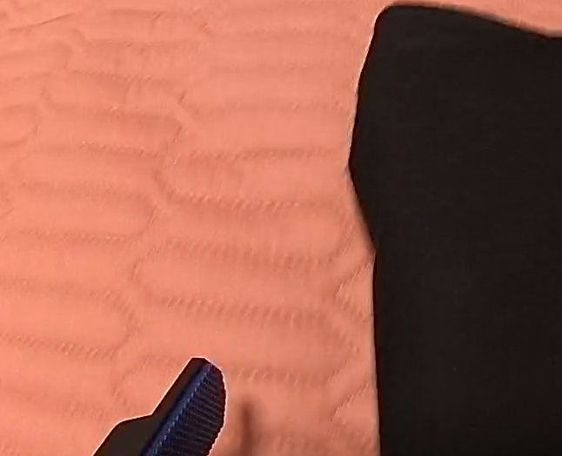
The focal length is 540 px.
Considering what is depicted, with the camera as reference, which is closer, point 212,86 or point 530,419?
point 530,419

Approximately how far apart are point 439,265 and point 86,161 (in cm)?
13.4

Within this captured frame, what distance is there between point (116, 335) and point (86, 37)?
141mm

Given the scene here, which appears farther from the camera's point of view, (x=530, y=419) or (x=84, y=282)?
(x=84, y=282)

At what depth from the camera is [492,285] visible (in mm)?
134

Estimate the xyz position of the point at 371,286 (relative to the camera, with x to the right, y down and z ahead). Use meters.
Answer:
(0.026, 0.017, 0.155)

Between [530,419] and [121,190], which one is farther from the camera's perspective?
[121,190]

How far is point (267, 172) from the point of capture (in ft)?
0.581

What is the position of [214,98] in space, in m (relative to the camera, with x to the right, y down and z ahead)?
(-0.026, -0.047, 0.196)

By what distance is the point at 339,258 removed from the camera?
16.0 centimetres

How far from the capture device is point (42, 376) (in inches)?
6.33

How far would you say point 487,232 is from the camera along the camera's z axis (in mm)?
141

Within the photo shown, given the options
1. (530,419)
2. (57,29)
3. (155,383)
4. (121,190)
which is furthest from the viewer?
(57,29)

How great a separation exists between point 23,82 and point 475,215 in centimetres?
20.3

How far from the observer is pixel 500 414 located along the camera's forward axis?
0.118 meters

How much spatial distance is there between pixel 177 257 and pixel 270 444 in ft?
0.213

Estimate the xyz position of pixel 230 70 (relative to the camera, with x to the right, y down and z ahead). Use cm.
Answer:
(-2.1, -6.0, 20.0)

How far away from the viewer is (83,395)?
15.6cm

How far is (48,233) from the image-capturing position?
0.603 ft

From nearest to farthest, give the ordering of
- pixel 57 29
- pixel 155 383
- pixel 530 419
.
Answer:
pixel 530 419, pixel 155 383, pixel 57 29

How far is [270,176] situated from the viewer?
0.578 feet

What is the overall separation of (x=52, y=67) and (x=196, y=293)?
0.135m
